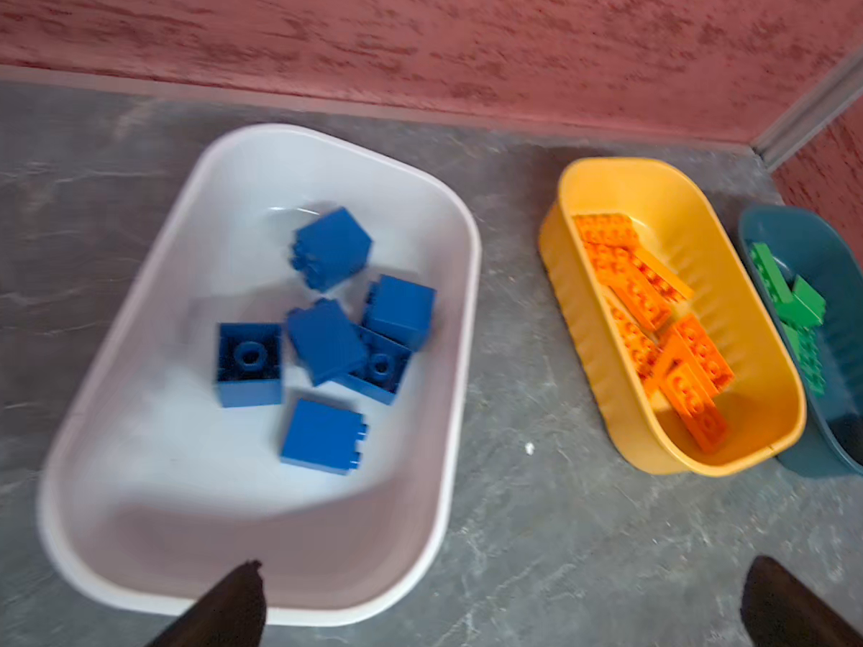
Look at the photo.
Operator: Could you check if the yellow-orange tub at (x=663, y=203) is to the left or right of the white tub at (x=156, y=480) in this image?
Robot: right
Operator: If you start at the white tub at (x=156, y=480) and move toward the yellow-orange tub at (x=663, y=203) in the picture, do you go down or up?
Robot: up
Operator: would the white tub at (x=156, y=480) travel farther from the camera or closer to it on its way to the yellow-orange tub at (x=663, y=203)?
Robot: farther
